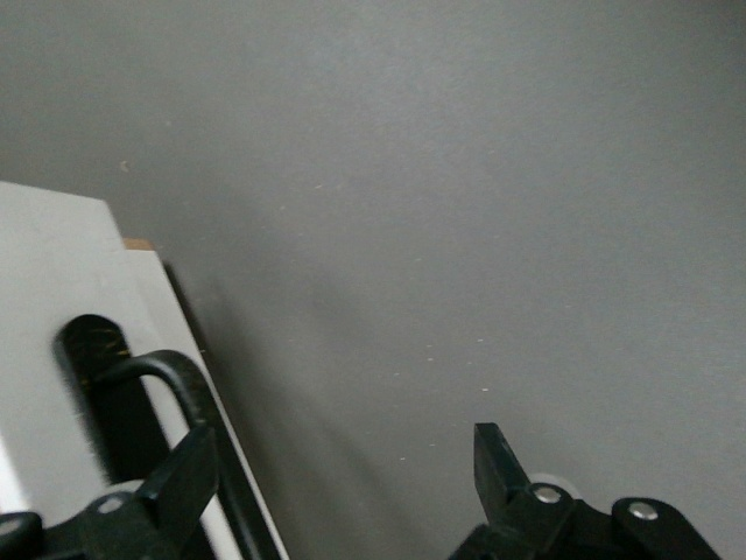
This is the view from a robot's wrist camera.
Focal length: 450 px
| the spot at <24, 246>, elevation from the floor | 5 inches |
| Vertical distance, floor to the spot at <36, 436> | 6 inches |
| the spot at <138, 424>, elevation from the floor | 5 inches |
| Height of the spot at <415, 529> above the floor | 0 inches |
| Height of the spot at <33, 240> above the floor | 5 inches |
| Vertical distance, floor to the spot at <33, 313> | 5 inches |
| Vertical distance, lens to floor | 12 inches |
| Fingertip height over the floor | 5 inches |
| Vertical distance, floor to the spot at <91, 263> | 4 inches |
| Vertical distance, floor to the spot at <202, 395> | 5 inches |
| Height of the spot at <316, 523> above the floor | 0 inches |
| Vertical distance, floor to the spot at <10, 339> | 6 inches |
